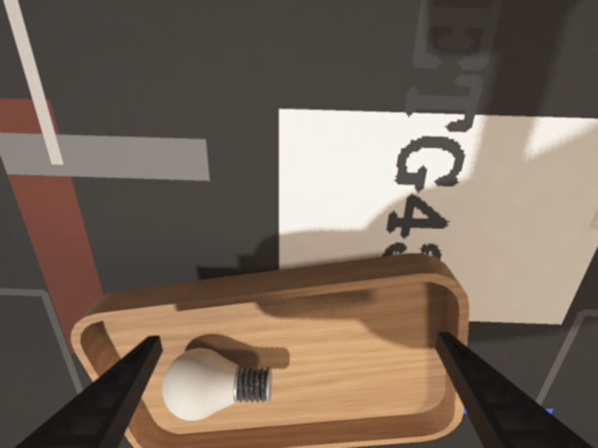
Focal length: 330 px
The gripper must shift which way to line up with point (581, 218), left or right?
Right.
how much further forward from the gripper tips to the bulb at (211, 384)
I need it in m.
0.007 m.
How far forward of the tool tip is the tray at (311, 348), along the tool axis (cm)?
2.6 cm.
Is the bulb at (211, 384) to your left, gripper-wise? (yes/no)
Yes.
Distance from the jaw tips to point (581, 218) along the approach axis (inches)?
1.0 in.
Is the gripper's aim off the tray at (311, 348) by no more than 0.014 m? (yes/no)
No.
